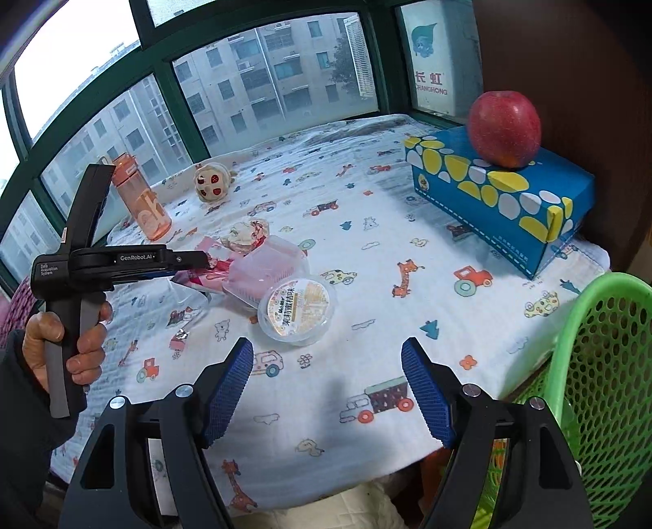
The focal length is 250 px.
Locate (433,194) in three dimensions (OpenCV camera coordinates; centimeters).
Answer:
(14.6, -11.2, 30.4)

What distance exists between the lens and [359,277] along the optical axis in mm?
262

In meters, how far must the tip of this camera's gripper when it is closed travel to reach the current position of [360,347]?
0.086

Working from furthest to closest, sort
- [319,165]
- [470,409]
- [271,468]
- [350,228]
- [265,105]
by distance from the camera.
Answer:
[265,105] > [319,165] > [350,228] > [271,468] > [470,409]

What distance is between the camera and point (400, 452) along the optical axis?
0.450 feet

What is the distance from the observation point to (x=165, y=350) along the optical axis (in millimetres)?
256

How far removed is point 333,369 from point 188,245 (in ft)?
1.161

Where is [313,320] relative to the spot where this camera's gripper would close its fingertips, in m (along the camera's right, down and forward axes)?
(-0.010, -0.001, 0.076)

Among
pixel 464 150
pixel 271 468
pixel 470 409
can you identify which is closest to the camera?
pixel 470 409

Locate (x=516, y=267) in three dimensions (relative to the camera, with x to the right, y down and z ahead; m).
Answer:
(0.201, -0.010, 0.209)

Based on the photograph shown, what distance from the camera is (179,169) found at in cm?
62.6

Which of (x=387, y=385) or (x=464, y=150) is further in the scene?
(x=464, y=150)

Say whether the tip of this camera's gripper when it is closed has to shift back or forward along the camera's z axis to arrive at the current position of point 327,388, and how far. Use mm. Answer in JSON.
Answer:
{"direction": "forward", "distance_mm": 59}

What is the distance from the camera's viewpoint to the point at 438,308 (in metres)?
0.209

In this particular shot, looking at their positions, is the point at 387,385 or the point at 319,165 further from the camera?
the point at 319,165

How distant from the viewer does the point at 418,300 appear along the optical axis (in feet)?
0.726

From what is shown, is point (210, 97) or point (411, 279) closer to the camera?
point (411, 279)

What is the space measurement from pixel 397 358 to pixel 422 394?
0.341ft

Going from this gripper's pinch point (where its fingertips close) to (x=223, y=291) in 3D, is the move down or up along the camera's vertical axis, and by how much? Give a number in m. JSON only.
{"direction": "up", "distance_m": 0.022}

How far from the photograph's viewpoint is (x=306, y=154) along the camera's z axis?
0.562 metres

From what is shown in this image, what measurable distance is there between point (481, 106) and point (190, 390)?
11.82 inches

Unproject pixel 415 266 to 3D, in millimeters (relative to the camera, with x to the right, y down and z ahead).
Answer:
(94, -12, 252)

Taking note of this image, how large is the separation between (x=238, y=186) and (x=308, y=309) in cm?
42.7

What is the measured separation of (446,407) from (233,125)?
0.781 metres

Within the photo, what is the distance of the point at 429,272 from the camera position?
240mm

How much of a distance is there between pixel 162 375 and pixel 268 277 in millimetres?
177

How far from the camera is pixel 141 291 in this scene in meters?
0.357
